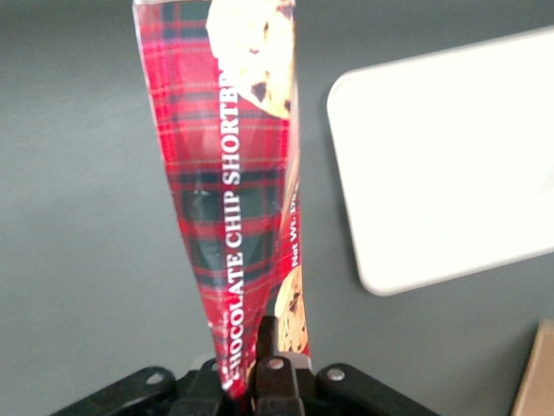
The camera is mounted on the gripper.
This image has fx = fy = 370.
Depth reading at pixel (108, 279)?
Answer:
Around 42.2 centimetres.
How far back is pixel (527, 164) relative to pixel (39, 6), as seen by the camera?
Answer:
Around 7.8 centimetres.
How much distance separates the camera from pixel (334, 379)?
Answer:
Around 10.5 centimetres.
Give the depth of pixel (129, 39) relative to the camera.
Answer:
Around 39.2 centimetres.
